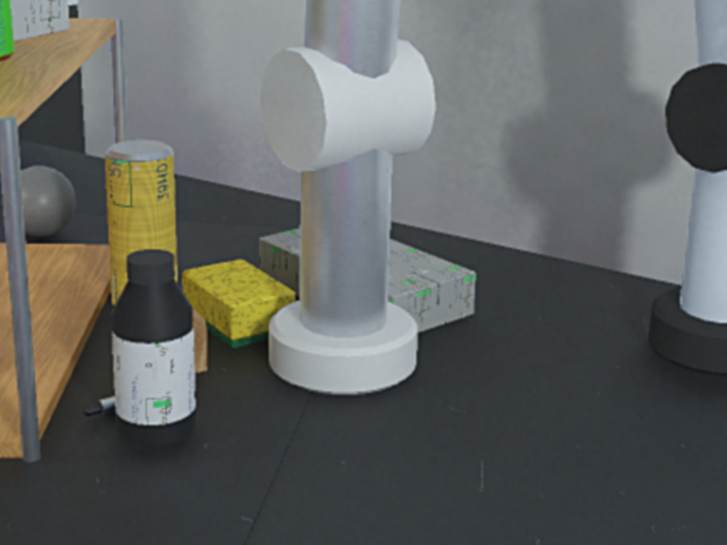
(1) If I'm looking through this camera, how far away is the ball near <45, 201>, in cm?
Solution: About 109.9cm from the camera.
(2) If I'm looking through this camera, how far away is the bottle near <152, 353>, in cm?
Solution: About 74.3cm from the camera.
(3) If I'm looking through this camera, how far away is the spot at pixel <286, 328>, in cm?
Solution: About 85.7cm from the camera.
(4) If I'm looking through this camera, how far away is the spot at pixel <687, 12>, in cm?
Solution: About 113.4cm from the camera.
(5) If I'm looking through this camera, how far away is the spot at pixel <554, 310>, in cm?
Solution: About 99.6cm from the camera.
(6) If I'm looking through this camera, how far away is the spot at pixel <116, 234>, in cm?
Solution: About 94.0cm from the camera.
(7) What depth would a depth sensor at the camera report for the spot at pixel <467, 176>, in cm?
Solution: Depth: 132.0cm.
